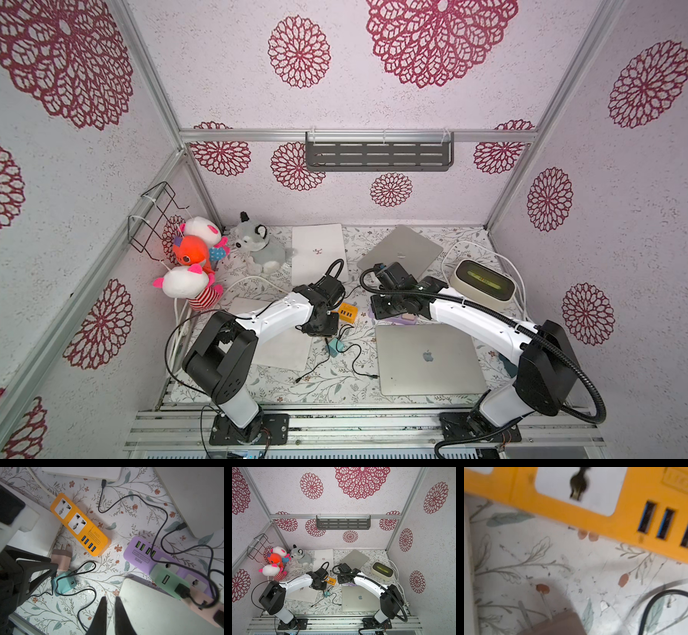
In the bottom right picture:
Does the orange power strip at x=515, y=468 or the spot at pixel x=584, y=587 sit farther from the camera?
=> The spot at pixel x=584, y=587
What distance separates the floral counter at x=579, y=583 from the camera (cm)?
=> Approximately 11.8 cm
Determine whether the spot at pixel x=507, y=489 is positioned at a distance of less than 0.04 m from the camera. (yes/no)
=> No
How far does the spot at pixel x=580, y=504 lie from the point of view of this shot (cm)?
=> Approximately 8.8 cm
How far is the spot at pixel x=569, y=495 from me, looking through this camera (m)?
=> Approximately 0.087 m
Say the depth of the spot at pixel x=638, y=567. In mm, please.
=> Approximately 120 mm
